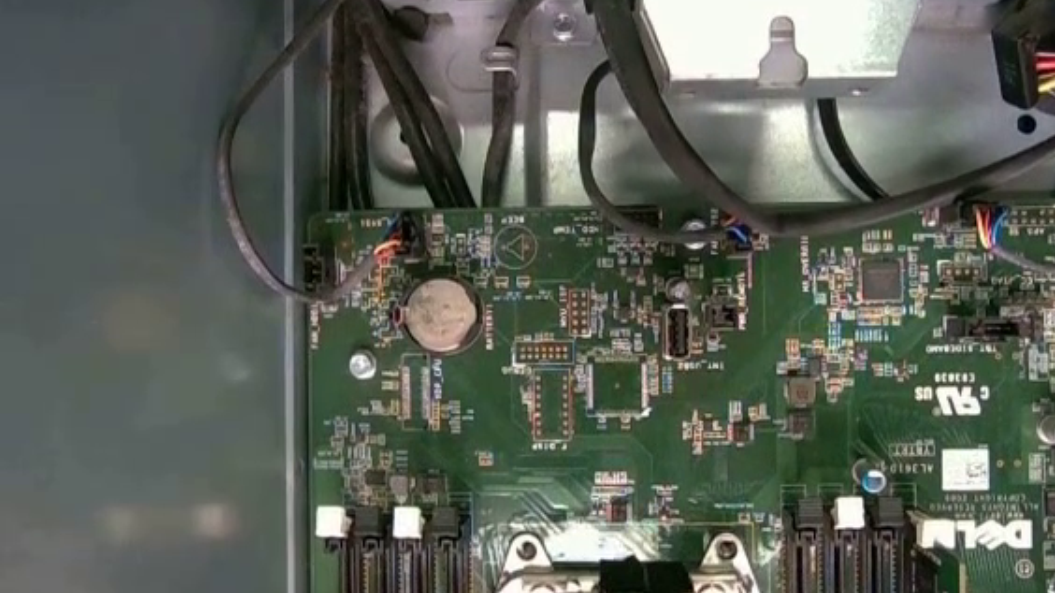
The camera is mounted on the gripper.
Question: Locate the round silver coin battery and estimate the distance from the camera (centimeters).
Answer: (444,315), 20.4 centimeters

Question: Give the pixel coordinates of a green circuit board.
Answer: (618,332)

